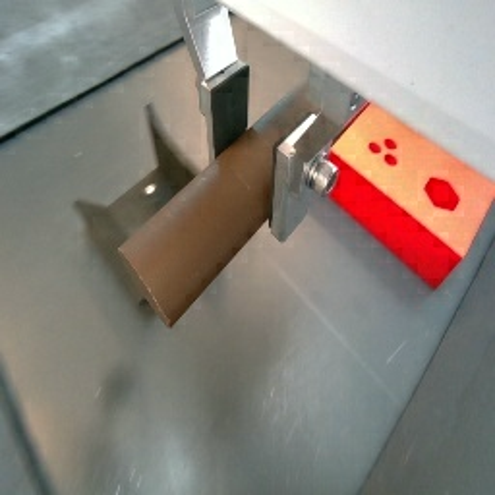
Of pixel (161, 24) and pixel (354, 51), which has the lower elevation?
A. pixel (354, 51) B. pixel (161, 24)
B.
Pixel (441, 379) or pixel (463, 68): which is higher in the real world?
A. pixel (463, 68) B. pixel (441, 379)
A.
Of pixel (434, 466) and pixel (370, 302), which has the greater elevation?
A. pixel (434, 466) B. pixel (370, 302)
A.
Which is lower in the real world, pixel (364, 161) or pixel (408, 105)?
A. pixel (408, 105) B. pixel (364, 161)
B.
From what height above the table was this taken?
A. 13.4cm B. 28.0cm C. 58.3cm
B.
